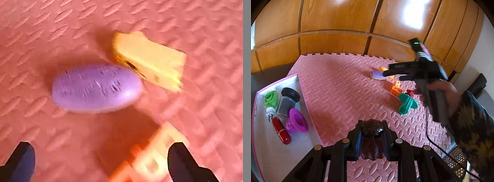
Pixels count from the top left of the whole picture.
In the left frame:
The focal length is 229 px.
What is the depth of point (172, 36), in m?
0.221
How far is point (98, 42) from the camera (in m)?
0.238
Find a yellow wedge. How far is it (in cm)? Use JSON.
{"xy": [152, 60], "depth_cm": 18.1}
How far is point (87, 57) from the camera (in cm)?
23.1
